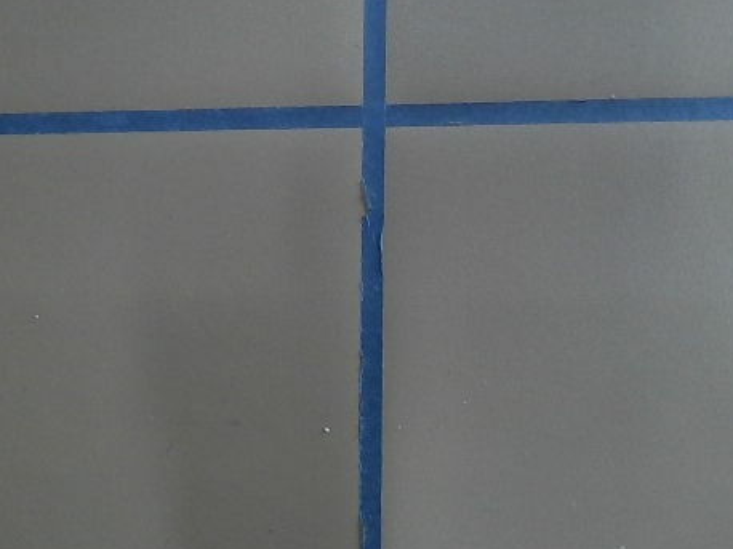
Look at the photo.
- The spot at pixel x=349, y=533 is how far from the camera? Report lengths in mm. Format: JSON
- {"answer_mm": 331}
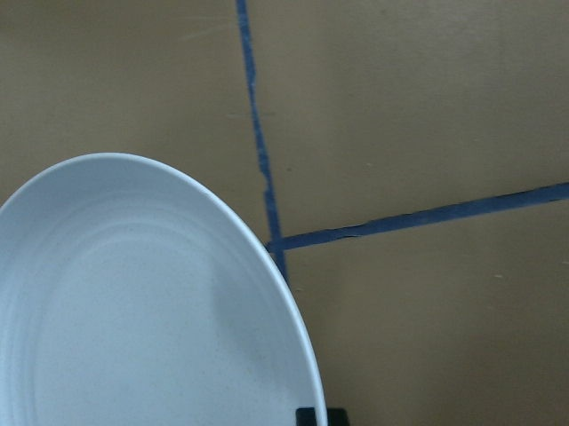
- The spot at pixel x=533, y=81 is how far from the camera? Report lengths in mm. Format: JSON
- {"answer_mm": 264}
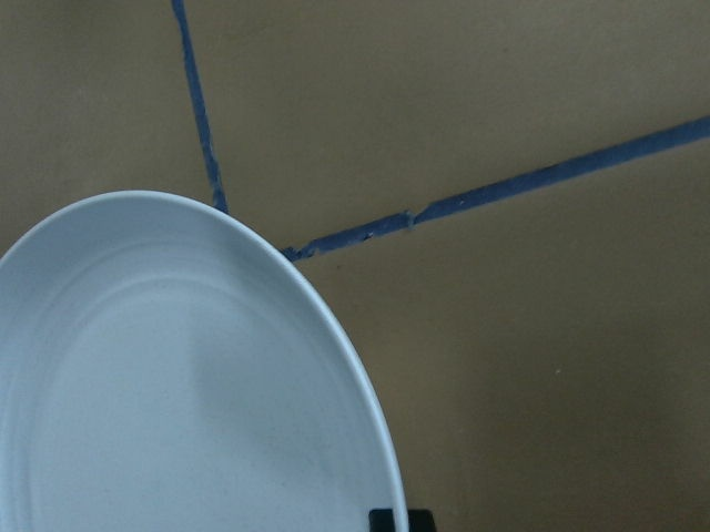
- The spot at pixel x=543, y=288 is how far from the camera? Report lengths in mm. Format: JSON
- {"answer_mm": 275}
